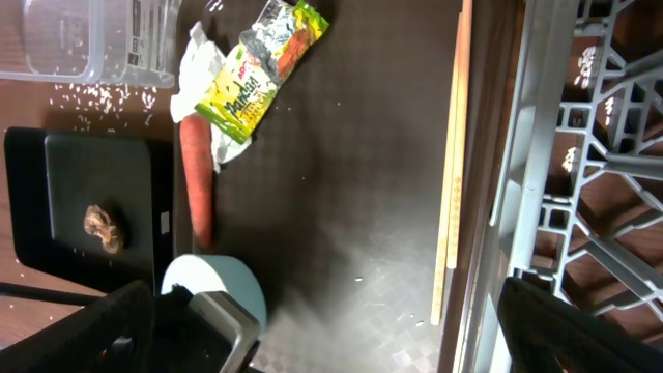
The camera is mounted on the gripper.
est. length of the carrot: 13.2 cm
the carrot width, estimated: 2.4 cm
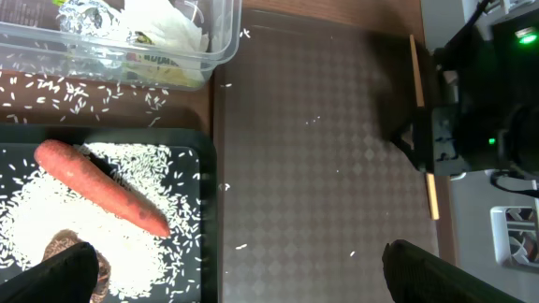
est. length of the orange carrot: 13.1 cm
the orange carrot width, estimated: 2.4 cm
